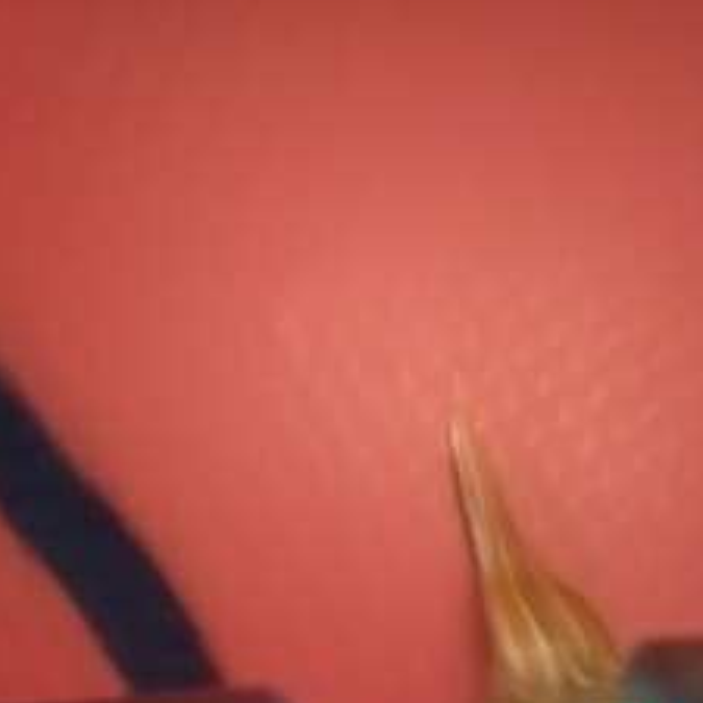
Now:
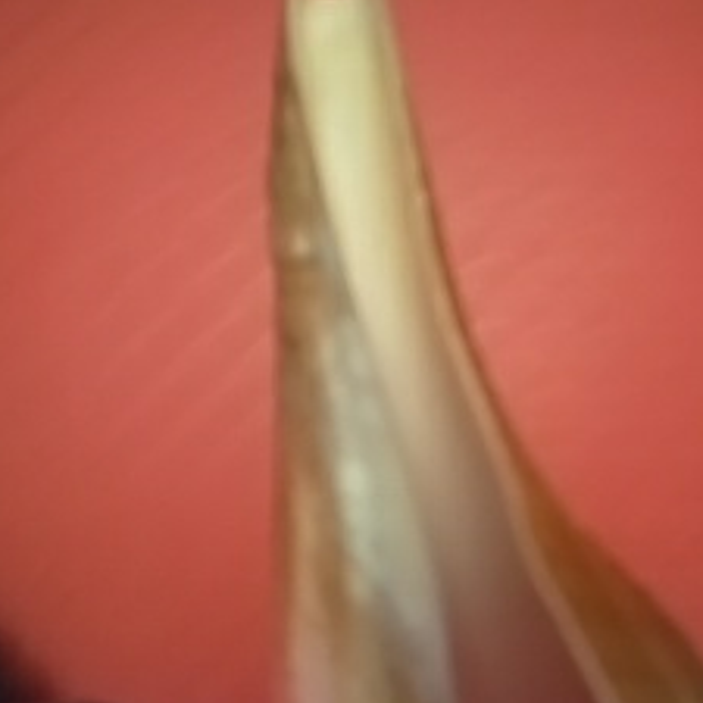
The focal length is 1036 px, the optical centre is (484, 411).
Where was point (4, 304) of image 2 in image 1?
[183, 233]
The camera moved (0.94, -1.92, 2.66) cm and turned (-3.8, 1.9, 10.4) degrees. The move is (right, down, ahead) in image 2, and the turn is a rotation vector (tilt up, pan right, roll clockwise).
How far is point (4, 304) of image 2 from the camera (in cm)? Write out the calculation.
In image 1: (183, 233)
Lens distortion: too large to triangulate
Depth ≈ 18.3 cm
